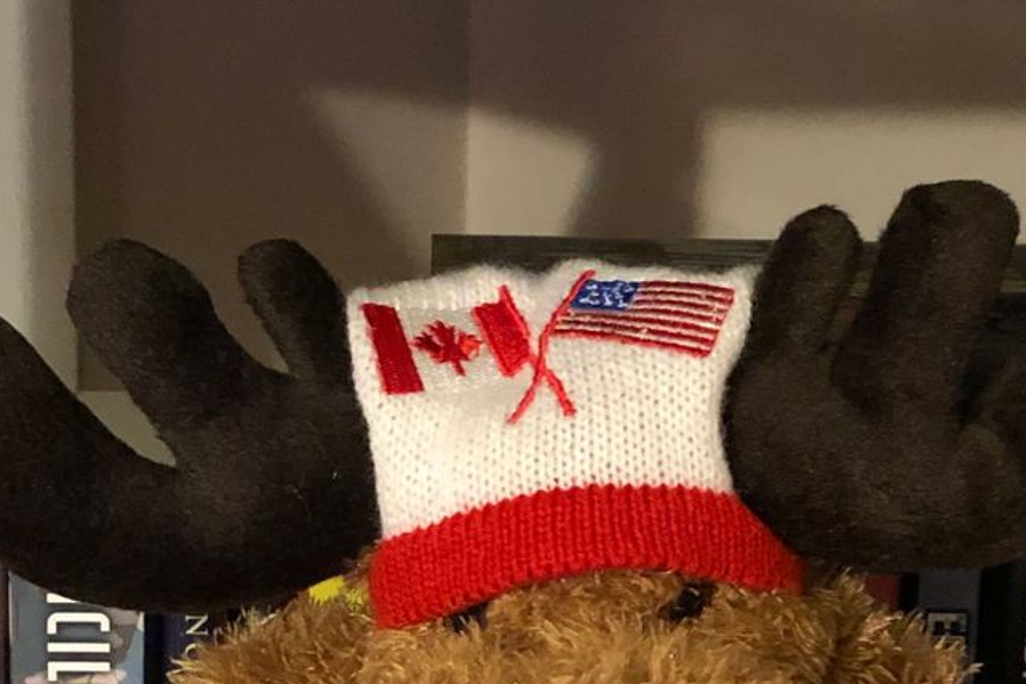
need width of the knit hat
I need it in centimeters. Answer in a sentence.
That'd be about 6.6cm.
Distance of the moose antler at (911, 358) relative to the knit hat at (552, 432)? I need it in centimeters. Tell me briefly.
Roughly 6.9cm in a straight line.
depth of the knit hat
I need it in centimeters. Tell me briefly.
Approximately 60.7cm.
From where this photo was taken, how far away is the moose antler at (911, 358)? I need it in centimeters. Answer in a sentence.
That's 61.5cm.
